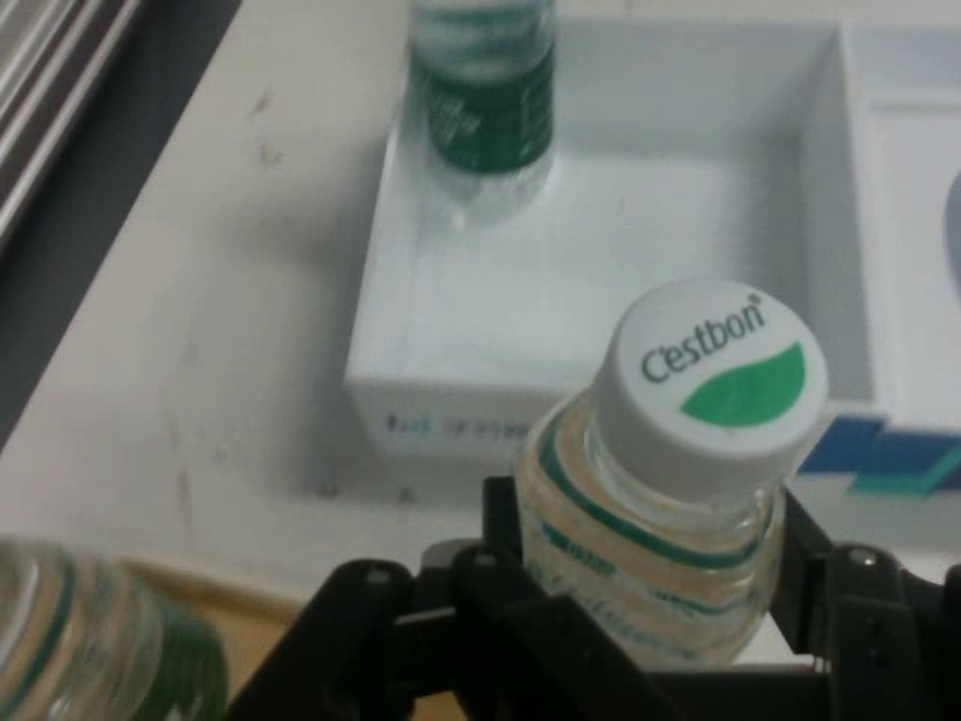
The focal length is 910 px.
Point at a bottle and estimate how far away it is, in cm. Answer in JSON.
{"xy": [482, 53], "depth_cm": 36.7}
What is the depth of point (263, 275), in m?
0.46
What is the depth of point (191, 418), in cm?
42.4
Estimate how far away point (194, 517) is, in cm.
40.2
